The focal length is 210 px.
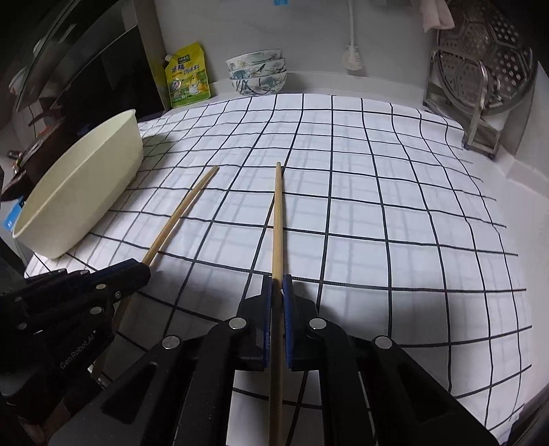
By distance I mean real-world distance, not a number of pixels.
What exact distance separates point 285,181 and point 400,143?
17.0cm

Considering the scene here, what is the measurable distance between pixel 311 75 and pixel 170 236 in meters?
0.459

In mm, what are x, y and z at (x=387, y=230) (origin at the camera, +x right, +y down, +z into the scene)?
(87, -3, 148)

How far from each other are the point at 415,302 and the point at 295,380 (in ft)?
0.291

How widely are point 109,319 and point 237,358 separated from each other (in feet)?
0.236

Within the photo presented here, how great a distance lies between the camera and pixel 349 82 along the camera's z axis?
1.212 feet

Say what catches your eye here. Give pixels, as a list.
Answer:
- dark appliance (85,79)

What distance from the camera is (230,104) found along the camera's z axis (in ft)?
1.062

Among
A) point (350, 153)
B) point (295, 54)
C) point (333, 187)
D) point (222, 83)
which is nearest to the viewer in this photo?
point (333, 187)

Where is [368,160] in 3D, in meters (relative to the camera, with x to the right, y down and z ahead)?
(0.100, -0.080, 0.204)

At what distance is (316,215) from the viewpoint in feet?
0.541

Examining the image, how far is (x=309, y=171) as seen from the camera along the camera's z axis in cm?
20.0

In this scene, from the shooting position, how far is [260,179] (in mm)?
200

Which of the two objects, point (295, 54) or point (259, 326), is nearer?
point (259, 326)

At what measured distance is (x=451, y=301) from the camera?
10.3 centimetres

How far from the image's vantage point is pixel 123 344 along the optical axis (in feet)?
0.362

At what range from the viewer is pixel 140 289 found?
13.9 centimetres

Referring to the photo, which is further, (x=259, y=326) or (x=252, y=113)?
(x=252, y=113)
